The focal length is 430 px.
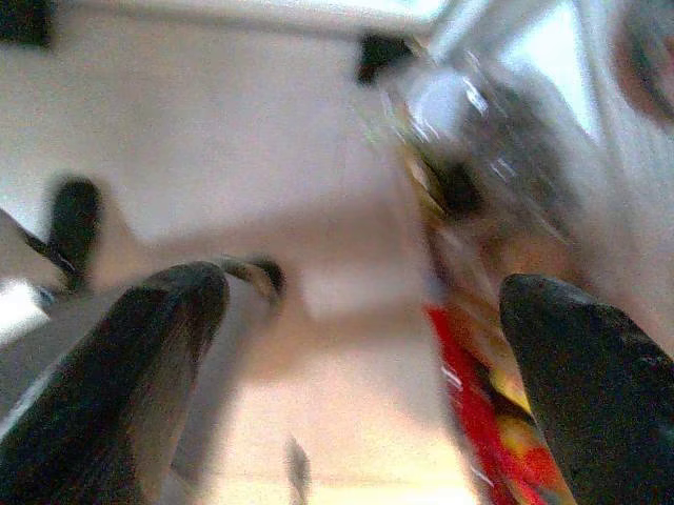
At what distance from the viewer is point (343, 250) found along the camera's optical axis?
618 millimetres

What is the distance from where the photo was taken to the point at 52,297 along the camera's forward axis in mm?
559

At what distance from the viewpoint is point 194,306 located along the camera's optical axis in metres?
0.082

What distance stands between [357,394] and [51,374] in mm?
617

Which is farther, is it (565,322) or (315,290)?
(315,290)

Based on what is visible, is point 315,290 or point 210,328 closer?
point 210,328

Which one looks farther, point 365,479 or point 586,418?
point 365,479

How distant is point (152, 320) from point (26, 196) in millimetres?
663

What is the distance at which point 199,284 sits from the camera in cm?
8.4

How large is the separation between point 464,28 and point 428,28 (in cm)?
19.2

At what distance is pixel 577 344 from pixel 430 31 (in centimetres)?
58.4

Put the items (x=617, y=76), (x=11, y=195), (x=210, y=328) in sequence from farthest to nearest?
(x=11, y=195), (x=617, y=76), (x=210, y=328)

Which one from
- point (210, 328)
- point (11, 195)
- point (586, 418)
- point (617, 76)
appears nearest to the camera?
point (586, 418)

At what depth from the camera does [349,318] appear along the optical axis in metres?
0.627

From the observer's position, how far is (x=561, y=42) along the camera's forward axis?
0.336 metres

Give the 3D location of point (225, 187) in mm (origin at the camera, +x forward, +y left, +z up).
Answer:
(602, 157, 84)

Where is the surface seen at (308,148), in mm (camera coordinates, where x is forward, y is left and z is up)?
(600, 41, 139)

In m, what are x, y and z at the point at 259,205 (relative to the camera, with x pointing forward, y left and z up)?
(0.606, 0.110, 0.060)

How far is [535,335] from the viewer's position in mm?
85

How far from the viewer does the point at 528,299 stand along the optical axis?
89mm

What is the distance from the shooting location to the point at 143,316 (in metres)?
0.069

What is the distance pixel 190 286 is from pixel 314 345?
0.563 m

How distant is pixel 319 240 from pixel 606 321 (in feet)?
1.798
